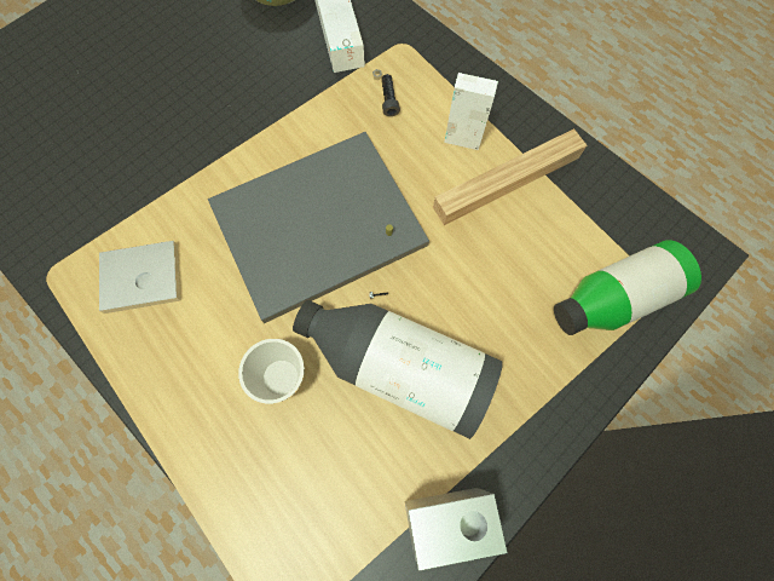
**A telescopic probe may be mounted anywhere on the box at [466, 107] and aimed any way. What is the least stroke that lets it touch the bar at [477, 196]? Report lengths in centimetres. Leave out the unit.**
3.5

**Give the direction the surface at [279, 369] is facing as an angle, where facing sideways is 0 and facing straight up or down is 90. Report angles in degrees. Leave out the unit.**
90

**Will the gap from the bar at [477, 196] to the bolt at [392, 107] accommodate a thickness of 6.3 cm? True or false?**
true

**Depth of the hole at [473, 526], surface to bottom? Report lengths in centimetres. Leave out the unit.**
2.4

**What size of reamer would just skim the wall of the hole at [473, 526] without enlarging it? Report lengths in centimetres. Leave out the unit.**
1.9

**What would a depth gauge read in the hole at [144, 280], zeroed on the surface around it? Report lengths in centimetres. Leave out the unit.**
0.4

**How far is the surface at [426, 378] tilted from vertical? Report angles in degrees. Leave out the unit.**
73

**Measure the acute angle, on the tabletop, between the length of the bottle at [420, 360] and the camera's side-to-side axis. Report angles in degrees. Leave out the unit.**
25

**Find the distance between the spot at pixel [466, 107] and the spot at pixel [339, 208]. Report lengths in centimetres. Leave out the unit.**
15.1

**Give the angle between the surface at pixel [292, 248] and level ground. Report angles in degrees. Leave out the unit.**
0

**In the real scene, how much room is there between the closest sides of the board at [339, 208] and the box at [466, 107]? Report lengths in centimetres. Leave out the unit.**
7.0

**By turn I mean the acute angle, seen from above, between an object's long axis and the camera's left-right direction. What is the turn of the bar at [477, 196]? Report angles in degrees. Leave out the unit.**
28

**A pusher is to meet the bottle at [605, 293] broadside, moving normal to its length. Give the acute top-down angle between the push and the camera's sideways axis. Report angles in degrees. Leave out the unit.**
65

